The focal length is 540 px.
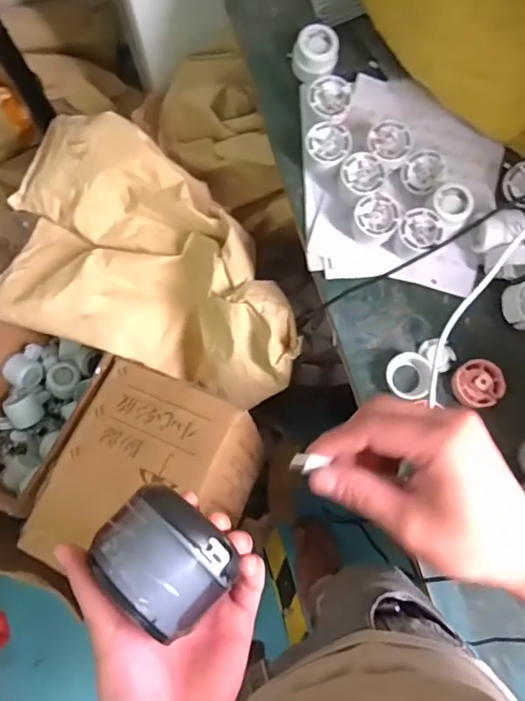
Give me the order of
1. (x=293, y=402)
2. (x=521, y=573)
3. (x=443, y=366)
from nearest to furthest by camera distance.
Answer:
(x=521, y=573), (x=443, y=366), (x=293, y=402)

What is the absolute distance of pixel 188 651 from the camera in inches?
12.54

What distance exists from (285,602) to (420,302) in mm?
820

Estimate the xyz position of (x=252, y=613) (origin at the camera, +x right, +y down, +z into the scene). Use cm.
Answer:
(-0.6, 16.6, 33.8)

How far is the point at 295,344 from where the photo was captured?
0.746 meters

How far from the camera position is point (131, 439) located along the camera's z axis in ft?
2.515

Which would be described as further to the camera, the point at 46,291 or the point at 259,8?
the point at 46,291

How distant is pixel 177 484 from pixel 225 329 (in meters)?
0.229

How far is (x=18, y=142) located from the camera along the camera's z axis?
3.975 feet

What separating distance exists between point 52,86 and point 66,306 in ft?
2.395

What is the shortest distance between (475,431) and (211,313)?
0.559 meters

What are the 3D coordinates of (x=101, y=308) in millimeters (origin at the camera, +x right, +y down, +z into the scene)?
(-254, -66, 842)

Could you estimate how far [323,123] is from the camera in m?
0.657

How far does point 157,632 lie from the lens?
0.916 ft

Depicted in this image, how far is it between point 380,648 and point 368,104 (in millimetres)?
626

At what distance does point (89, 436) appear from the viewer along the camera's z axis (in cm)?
78.2

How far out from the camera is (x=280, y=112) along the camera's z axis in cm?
71.4

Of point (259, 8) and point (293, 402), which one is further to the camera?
point (293, 402)

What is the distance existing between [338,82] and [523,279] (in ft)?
1.080

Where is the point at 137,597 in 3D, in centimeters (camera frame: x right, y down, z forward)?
(-6.5, 12.7, 27.6)

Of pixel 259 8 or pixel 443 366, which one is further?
pixel 259 8

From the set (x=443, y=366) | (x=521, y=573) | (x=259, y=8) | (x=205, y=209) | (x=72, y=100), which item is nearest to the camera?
(x=521, y=573)

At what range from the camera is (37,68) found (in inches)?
49.84
